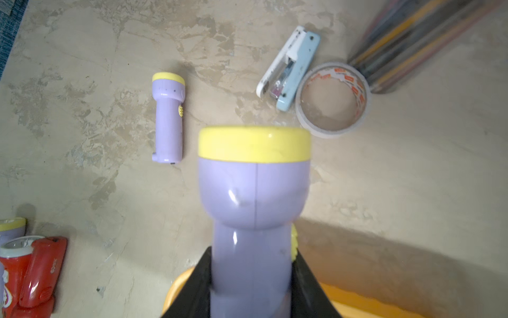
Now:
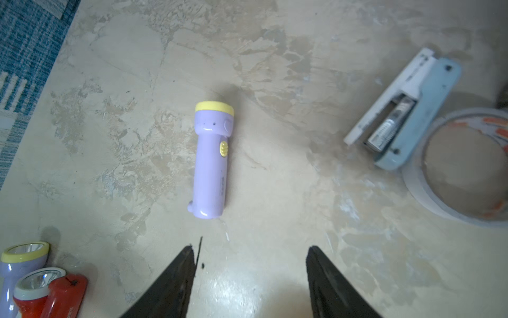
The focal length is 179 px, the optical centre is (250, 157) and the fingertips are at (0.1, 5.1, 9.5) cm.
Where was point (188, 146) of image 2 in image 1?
[145, 115]
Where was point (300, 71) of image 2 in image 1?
[227, 49]
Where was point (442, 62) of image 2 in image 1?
[308, 34]
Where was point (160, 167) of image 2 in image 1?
[123, 136]
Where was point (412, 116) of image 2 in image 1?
[292, 71]
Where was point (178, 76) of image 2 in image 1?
[131, 60]
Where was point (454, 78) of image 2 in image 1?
[315, 44]
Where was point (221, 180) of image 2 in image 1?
[178, 133]
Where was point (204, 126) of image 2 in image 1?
[161, 91]
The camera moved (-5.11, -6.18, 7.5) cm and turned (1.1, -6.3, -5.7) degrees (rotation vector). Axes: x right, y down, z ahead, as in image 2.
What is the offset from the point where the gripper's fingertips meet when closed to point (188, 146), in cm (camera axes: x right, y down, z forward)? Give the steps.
Same point in image 1: (145, 115)
Lens distortion: small, but non-square pixels can throw off triangulation
Depth by eye ~ 24.9 cm
Right of the camera = (x - centre x) * depth / focal length = (188 - 250) * 24.9 / 179 = -8.6 cm
Down from the camera = (y - centre y) * depth / focal length = (146 - 157) * 24.9 / 179 = -1.5 cm
Offset = (right, down, depth) - fingertips = (-8.6, -1.5, 24.9) - (0.1, 5.1, 9.5) = (-8.7, -6.6, 15.4) cm
Is that point where the fingertips would close? no
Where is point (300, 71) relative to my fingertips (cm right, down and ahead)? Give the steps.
Same point in image 1: (227, 49)
Lens distortion: small
Corrected for the turn = (227, 49) rotated by (-1.1, 6.3, 5.7) degrees = (257, 53)
Shift in x = 257 - 300 = -43 px
Pixels from centre = 257 - 250 = 7 px
Depth = (focal length * move right - pixels from centre * move ahead) / shift = (179 * (-5.11) - 7 * 7.5) / (-43) = (-914.69 - 52.5) / (-43) = -967.19 / (-43) = 22.5 cm
Right of the camera ~ 6.3 cm
Down from the camera ~ -10.1 cm
Offset = (right, down, depth) - fingertips = (6.3, -10.1, 22.5) - (0.1, 5.1, 9.5) = (6.2, -15.2, 13.0) cm
Is that point where the fingertips would close? no
